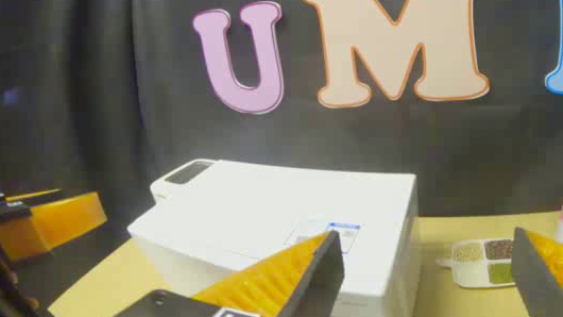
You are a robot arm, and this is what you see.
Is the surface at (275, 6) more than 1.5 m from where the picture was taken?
No.
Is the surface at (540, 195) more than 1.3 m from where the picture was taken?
No.
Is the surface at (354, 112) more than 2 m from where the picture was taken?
No.
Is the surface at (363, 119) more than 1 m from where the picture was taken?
No.
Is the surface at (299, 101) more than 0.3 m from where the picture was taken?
Yes.
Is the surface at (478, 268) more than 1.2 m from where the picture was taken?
No.
